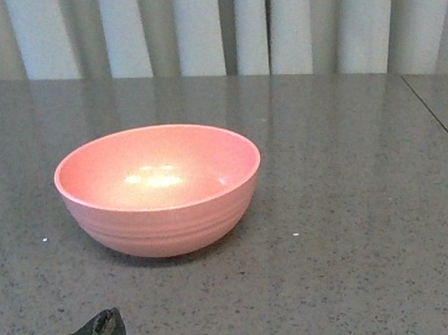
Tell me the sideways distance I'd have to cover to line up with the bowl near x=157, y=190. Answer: 97 mm to the left.
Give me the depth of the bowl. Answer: Around 393 mm.
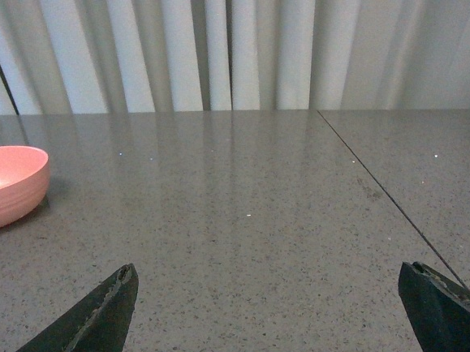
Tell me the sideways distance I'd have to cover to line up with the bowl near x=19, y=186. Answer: 216 mm to the left.
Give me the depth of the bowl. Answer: Around 312 mm.
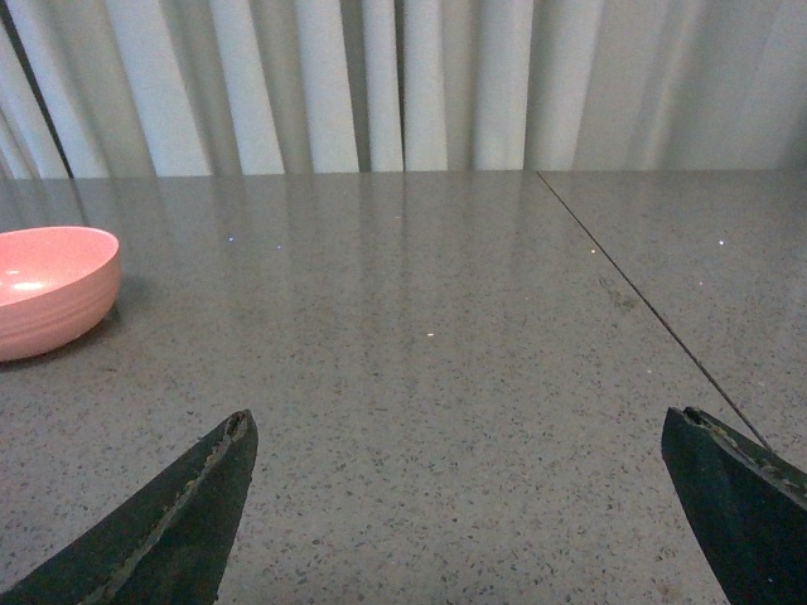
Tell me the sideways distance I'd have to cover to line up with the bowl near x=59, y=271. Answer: 284 mm to the left.
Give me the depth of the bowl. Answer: Around 398 mm.
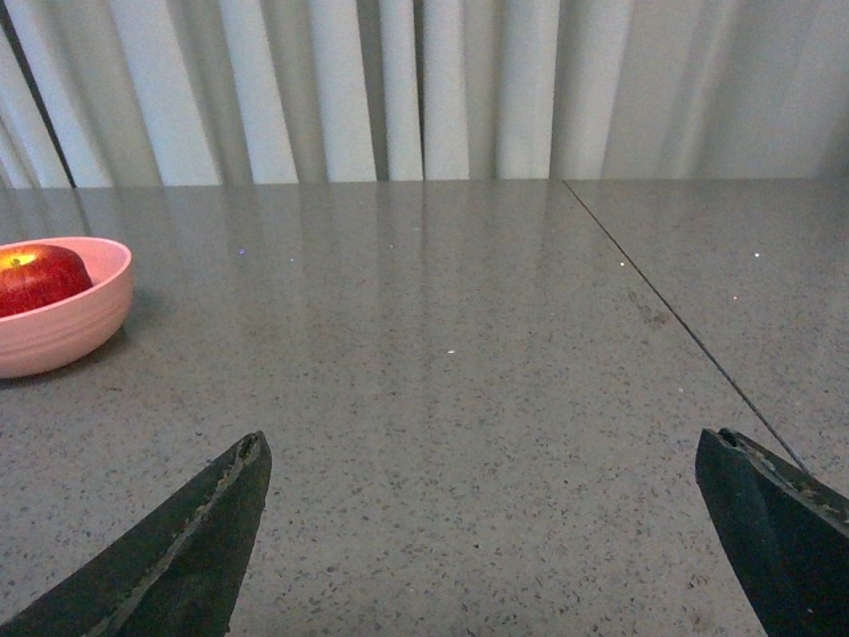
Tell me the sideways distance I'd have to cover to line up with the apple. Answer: 253 mm to the left.
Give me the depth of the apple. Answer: Around 333 mm.
